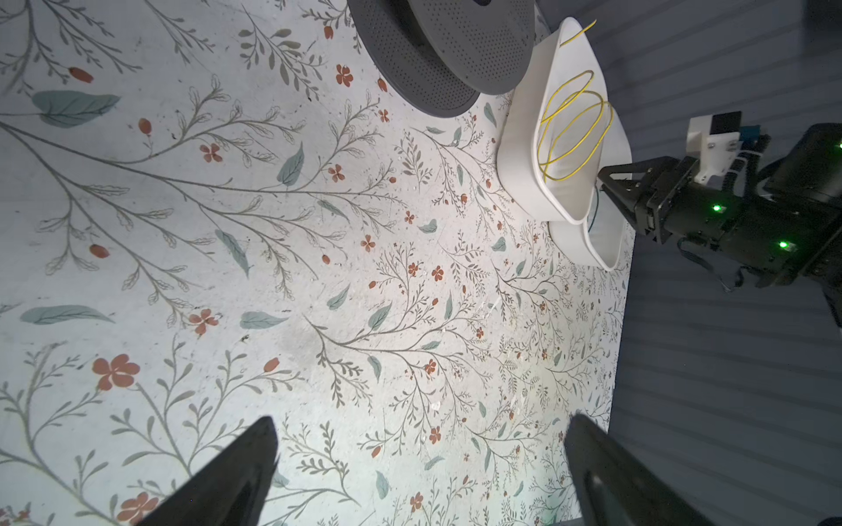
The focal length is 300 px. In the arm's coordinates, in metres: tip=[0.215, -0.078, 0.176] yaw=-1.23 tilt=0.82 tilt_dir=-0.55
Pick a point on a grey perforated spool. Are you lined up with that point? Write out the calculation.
Grey perforated spool: pixel (413, 70)
Where the gripper would land if lowered straight down: (275, 338)
Error right in the image ≈ 0.128 m
Error up in the image ≈ 0.237 m
Image right, in the arm's axes = (cos(yaw), sin(yaw)) = (cos(-1.23), sin(-1.23)) = (0.334, -0.942)
Image up, in the arm's axes = (-sin(yaw), cos(yaw)) = (0.942, 0.334)
Move = error right · image right + error up · image up = 0.128 · (0.334, -0.942) + 0.237 · (0.942, 0.334) = (0.266, -0.041) m
New position = tip + move = (0.215, -0.078) + (0.266, -0.041) = (0.481, -0.119) m
Distance to move = √(0.266² + (-0.041)²) = 0.269 m
Lined up (within 0.02 m)? 0.269 ≥ 0.02, so no
